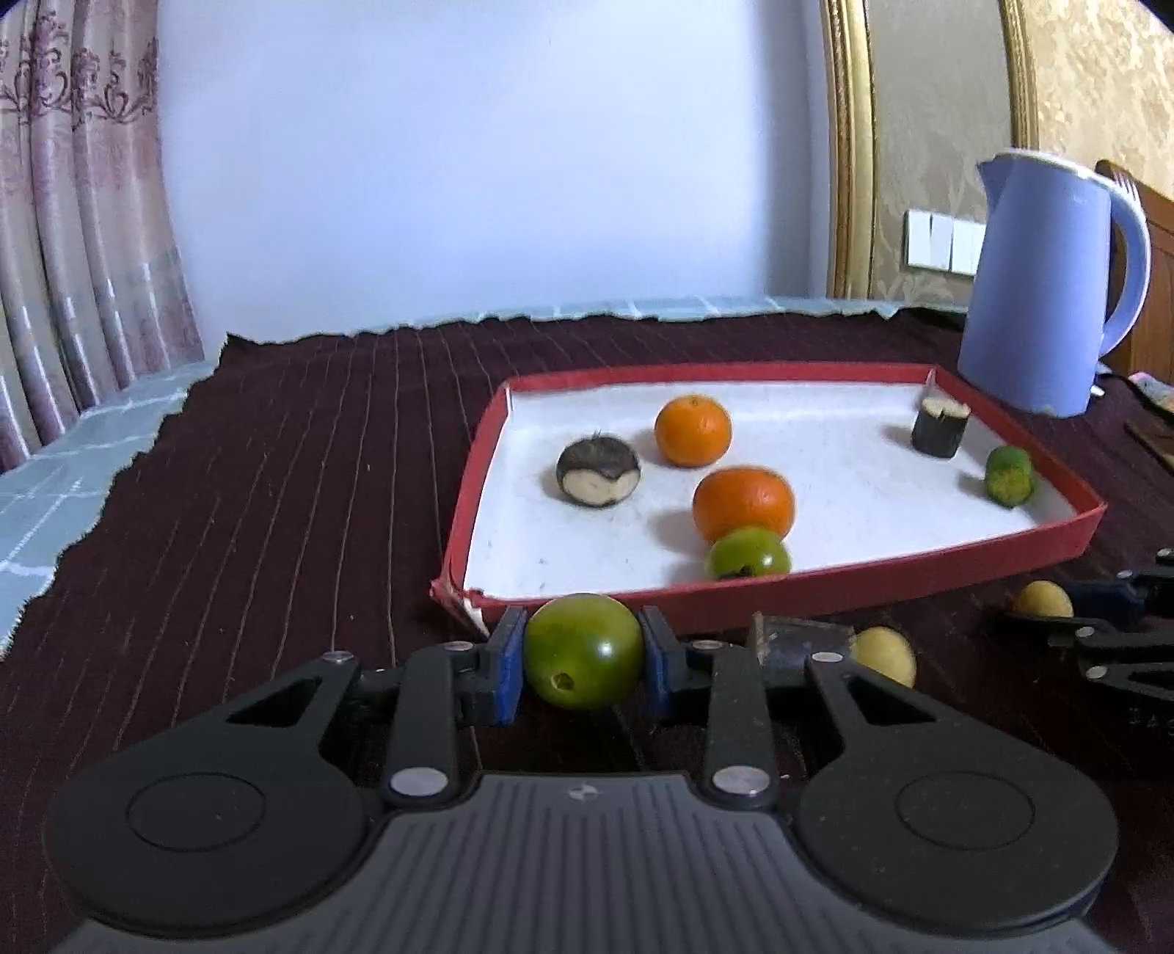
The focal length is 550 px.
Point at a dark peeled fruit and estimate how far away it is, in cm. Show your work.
Pixel: (596, 472)
Edges: (558, 485), (638, 458)
Size in the image = √((638 - 558)² + (485 - 458)²) = 84 px
Real size ≈ 4.2 cm
Depth = focal length · real size / size in the image = 550 · 4.2 / 84 = 27.5 cm
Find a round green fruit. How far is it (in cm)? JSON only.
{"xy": [584, 650], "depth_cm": 12.3}
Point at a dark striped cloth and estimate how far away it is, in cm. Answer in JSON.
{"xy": [294, 456], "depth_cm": 34.1}
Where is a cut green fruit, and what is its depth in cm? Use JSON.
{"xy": [1010, 475], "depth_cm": 23.4}
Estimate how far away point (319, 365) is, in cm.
50.4
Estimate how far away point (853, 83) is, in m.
0.553
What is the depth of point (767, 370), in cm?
33.7
